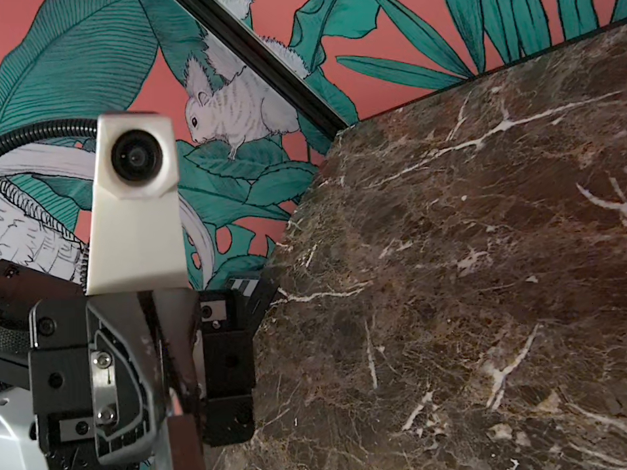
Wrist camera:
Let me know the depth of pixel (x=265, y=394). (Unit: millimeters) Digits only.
575
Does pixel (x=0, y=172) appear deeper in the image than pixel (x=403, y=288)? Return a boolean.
true
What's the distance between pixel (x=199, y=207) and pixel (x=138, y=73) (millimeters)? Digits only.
237
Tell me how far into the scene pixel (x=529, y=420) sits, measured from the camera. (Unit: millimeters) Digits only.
351
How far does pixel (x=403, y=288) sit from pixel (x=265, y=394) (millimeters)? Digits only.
217
